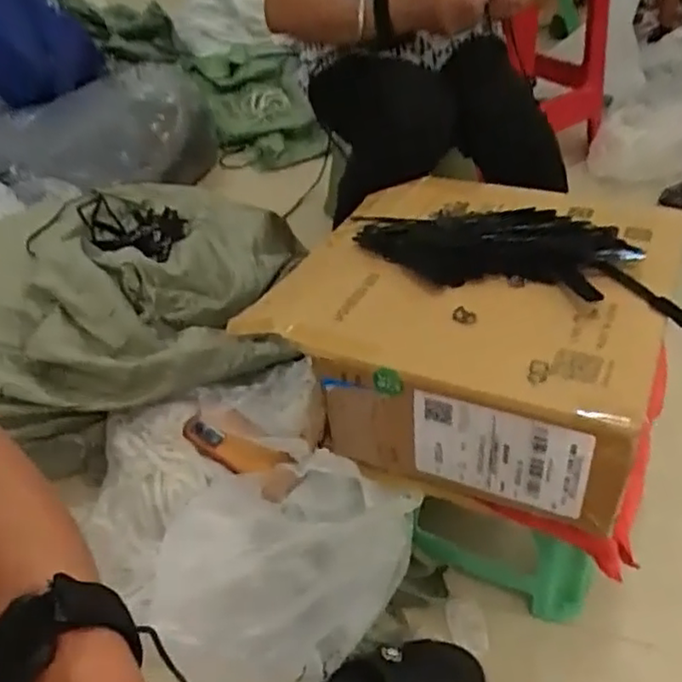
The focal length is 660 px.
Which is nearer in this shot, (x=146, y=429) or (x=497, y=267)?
(x=497, y=267)

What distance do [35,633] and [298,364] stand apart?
716mm

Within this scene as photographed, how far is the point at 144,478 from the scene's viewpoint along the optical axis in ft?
2.738

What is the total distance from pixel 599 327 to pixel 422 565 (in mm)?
349

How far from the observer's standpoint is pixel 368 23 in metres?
0.976

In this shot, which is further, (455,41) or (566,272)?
(455,41)

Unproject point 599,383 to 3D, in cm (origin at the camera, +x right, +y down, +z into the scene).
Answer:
(21.0, 3.5, 52.9)

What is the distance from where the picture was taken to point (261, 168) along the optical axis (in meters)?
1.776

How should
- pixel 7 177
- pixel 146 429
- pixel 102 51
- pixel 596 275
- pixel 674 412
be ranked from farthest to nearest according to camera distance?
pixel 102 51
pixel 7 177
pixel 674 412
pixel 146 429
pixel 596 275

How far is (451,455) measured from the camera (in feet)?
1.950

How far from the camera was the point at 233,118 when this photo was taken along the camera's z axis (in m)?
1.831

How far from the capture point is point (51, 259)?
0.961 metres

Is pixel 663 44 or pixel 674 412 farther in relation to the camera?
pixel 663 44

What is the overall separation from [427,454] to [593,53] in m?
1.208

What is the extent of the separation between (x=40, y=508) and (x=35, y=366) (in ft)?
2.315

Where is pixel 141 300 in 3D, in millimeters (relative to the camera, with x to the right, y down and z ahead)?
(-301, -60, 1020)

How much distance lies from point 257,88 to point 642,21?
1.323 metres

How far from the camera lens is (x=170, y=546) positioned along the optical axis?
0.689 metres

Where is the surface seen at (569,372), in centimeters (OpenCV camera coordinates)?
(19.3, 2.7, 55.3)

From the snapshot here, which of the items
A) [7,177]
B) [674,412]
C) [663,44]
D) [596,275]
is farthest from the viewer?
[663,44]

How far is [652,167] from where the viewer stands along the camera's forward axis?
5.031ft

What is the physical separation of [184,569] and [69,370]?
38.5cm

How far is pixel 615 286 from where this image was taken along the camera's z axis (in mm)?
626
